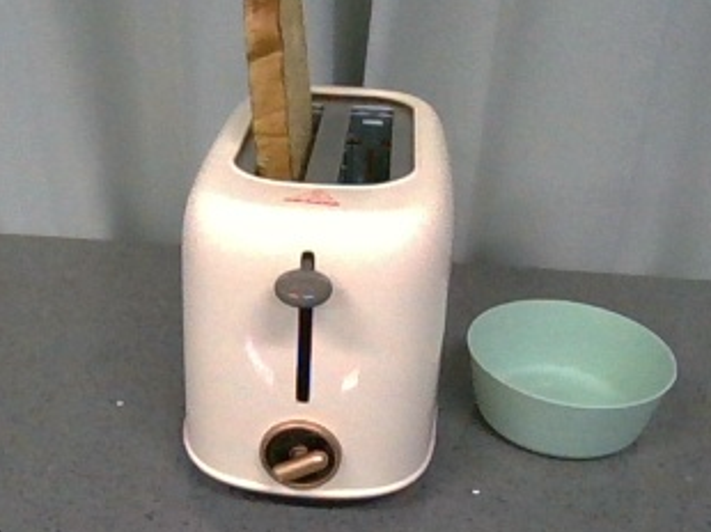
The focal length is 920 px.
- To pick up the cream two-slot toaster at (317, 276), how wide is it across? Tell me briefly.
- 12.1 cm, roughly.
- How wide is the mint-green bowl at (572, 379) where the fingers would close on it? Answer in a sentence.
- It's about 11.3 cm across.
- Farther one, the cream two-slot toaster at (317, 276) or the mint-green bowl at (572, 379)? Answer in a sentence.
- It's the mint-green bowl.
